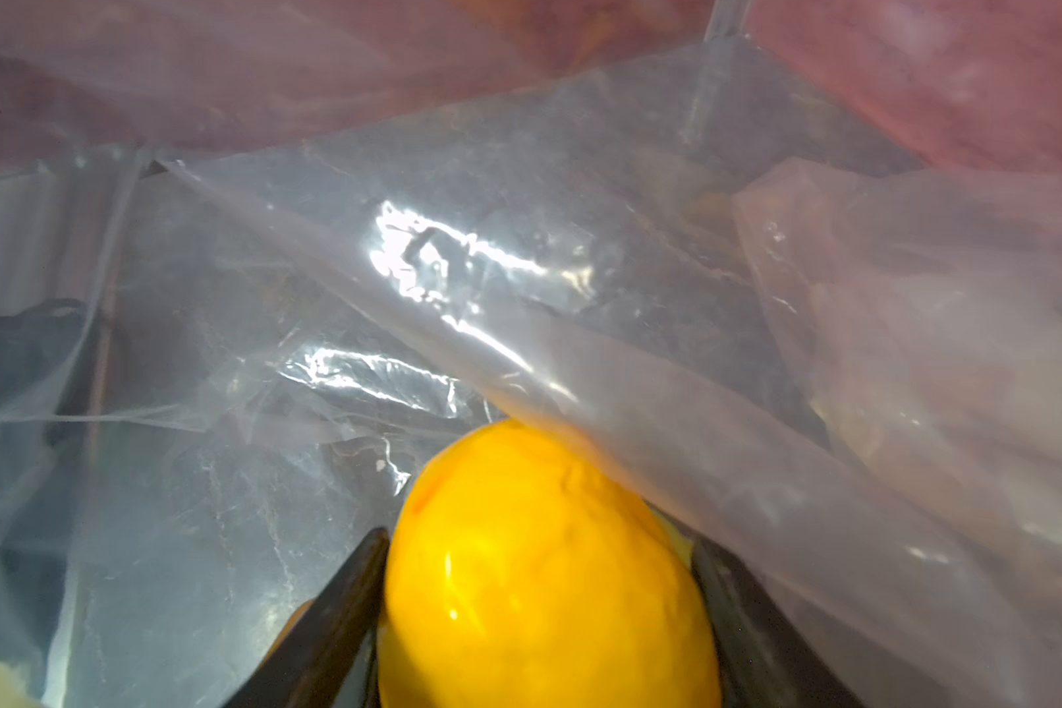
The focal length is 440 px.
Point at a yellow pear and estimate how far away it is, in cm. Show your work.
Pixel: (535, 534)
Endpoints: (387, 563), (689, 563)
Size in the image = 689 − 387 = 302 px
Physical size ≈ 5.5 cm
Distance = focal length × physical size / size in the image = 440 × 5.5 / 302 = 8.0 cm
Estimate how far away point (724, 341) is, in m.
0.320
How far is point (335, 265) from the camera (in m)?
0.351
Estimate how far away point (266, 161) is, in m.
0.426
